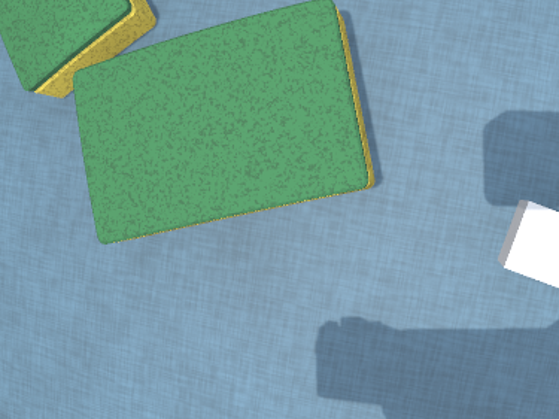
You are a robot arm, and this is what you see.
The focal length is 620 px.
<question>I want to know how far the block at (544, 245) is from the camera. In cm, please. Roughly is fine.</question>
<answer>21 centimeters</answer>
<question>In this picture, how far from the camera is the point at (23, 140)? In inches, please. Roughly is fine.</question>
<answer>11 inches</answer>
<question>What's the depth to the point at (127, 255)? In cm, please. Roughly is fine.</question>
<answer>28 centimeters</answer>
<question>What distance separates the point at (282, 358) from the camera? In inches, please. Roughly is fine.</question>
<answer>10 inches</answer>
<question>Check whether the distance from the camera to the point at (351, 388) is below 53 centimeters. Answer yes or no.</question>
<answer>Yes</answer>
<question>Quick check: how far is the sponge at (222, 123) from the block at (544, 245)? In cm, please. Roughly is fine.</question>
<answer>13 centimeters</answer>
